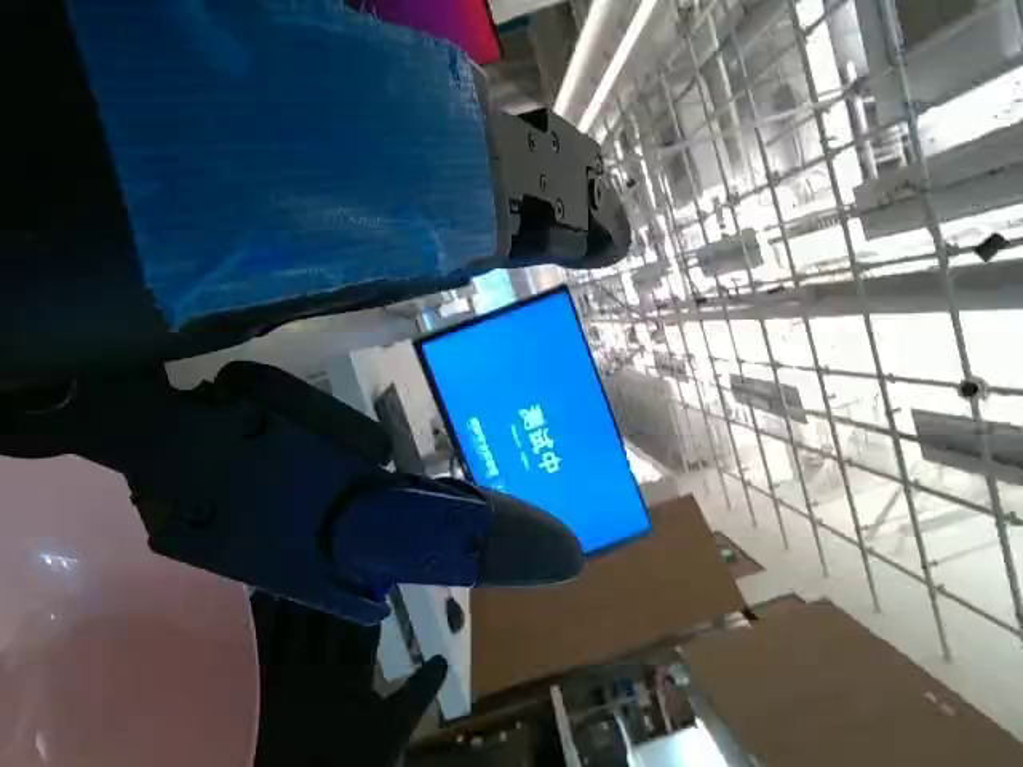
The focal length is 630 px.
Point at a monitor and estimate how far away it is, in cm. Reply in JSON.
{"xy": [513, 376], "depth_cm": 136.8}
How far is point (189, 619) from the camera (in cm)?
34.8
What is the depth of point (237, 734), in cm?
32.4
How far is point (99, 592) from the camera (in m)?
0.327
